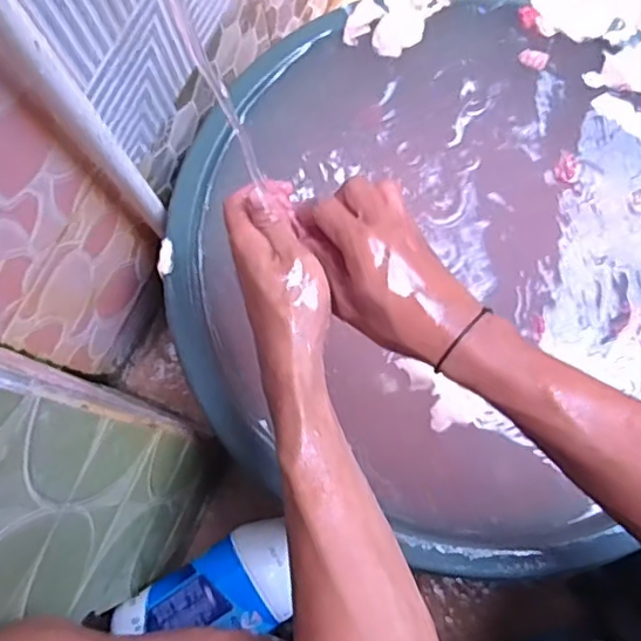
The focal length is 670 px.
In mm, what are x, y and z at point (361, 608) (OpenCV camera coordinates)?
(23, 157, 369)

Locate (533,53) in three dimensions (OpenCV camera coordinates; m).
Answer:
(0.204, -0.256, 0.629)

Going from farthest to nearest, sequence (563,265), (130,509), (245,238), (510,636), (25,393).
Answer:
(510,636) → (563,265) → (130,509) → (245,238) → (25,393)

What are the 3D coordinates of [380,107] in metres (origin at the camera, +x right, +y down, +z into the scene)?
(0.058, -0.204, 0.634)

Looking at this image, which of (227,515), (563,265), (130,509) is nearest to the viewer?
(130,509)

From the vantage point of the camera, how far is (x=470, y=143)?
620mm

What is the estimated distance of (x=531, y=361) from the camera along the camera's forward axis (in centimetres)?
40.4

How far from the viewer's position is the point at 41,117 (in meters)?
0.47

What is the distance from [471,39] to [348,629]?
1.753 feet

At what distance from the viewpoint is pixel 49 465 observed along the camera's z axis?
36.4 cm

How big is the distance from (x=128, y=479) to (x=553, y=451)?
0.29 m

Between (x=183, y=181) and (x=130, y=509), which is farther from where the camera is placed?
(x=183, y=181)

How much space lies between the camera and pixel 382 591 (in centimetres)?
37.7

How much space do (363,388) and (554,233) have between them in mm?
225

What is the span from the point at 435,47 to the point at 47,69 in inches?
14.99

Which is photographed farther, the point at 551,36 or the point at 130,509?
the point at 551,36

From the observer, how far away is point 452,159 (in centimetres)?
61.9

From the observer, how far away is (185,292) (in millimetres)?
586

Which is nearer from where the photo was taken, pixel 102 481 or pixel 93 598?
pixel 102 481

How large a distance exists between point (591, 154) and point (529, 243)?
4.01 inches

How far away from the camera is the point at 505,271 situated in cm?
60.1

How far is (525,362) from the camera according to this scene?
404mm

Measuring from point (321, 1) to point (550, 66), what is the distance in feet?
1.21
